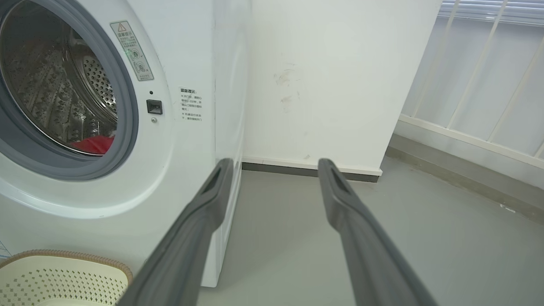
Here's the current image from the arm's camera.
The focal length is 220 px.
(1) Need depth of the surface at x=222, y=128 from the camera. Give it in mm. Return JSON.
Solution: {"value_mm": 395}
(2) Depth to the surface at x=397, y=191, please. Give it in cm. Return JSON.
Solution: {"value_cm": 109.3}
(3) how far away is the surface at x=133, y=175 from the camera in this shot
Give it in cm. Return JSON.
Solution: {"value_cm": 41.0}
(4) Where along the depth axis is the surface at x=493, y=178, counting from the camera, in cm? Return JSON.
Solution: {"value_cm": 120.6}
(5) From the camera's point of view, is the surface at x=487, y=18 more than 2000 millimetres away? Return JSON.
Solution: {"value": false}
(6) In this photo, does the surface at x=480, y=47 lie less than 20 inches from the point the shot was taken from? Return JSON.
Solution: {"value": false}
